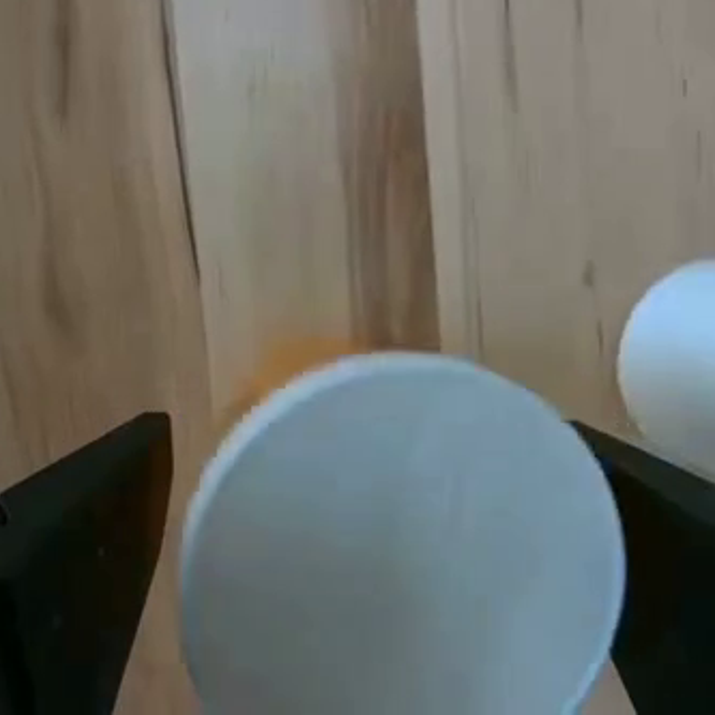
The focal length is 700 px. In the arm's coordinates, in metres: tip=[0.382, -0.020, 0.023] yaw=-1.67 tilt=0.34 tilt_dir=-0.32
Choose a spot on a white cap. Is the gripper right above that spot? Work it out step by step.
White cap: pixel (400, 527)
Spot straight below the gripper: (372, 455)
Error right in the picture ~ -0.004 m
Error up in the picture ~ 0.002 m
Picture right, in the arm's axes = (cos(yaw), sin(yaw)) = (cos(-1.67), sin(-1.67)) = (-0.099, -0.995)
Picture up, in the arm's axes = (-sin(yaw), cos(yaw)) = (0.995, -0.099)
Move = error right * picture right + error up * picture up = -0.004 * (-0.099, -0.995) + 0.002 * (0.995, -0.099) = (0.002, 0.004) m
New position = tip + move = (0.382, -0.020) + (0.002, 0.004) = (0.384, -0.016) m
Length of the move = sqrt(0.002**2 + 0.004**2) = 0.004 m
Lined up (within 0.02 m)? 0.004 < 0.02, so yes
